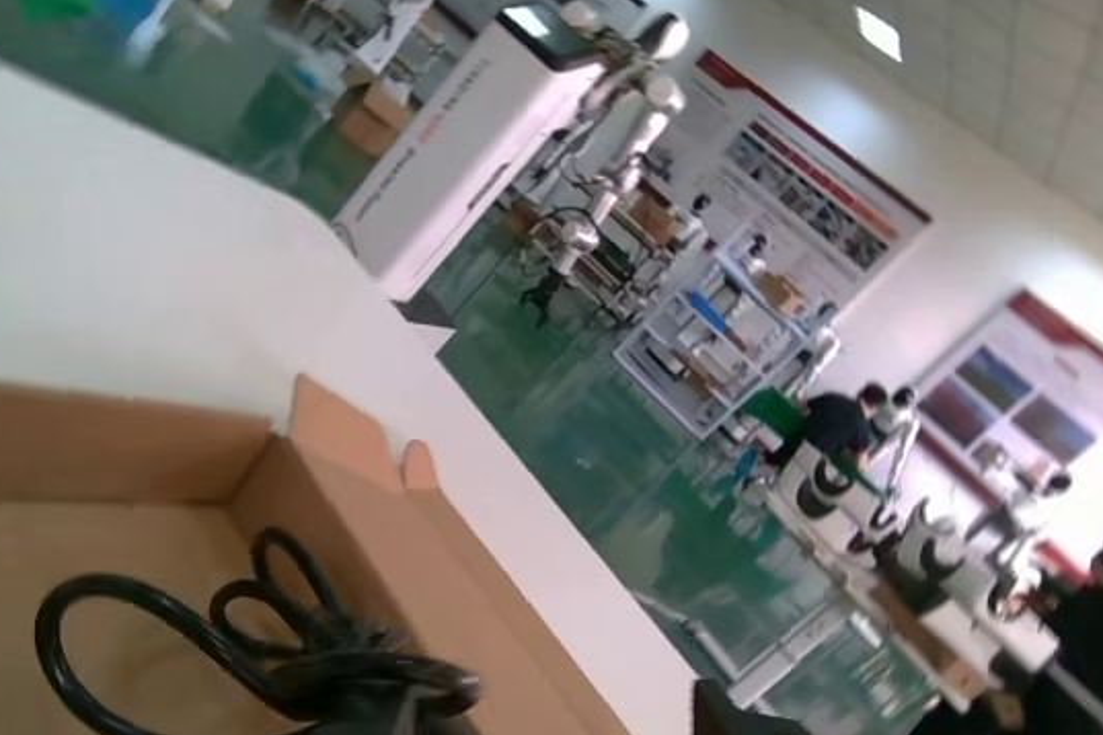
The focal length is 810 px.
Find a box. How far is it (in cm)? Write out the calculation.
Position in the image: (370, 118)
Opposite edges: (352, 141), (389, 94)
Apparent span = sqrt((389 - 352)^2 + (141 - 94)^2) = 60 px
True span ≈ 39.1 cm
Distance = focal length * true span / apparent span = 810 * 39.1 / 60 = 527.9 cm
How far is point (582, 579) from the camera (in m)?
0.679
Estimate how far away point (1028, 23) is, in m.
4.452
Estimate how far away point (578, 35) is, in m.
2.356
